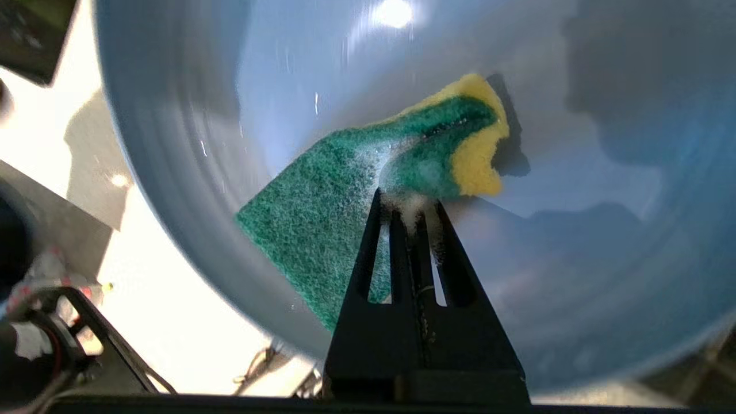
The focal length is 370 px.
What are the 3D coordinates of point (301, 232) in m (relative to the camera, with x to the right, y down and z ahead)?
(-0.026, 0.009, 0.140)

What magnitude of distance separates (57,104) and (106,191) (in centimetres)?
12.6

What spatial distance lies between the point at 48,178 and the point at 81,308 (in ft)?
0.498

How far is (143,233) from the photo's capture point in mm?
369

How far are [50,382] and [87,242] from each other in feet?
4.899

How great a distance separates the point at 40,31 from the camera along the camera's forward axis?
0.422 meters

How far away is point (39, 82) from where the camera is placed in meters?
0.423

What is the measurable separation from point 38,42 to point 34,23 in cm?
2.3

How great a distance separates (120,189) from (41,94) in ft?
0.546

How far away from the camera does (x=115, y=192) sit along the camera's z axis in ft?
1.257

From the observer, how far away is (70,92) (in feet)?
1.338

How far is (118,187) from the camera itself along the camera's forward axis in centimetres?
38.2

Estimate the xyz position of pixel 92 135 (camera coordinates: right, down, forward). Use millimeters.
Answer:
(-299, -78, 396)

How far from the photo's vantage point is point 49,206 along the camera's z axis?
1.641 meters

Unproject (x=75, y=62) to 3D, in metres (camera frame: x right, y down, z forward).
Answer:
(-0.325, -0.161, 0.406)

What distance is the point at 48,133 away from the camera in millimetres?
418

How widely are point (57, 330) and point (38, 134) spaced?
0.728 ft

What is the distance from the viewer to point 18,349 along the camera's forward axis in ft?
1.134
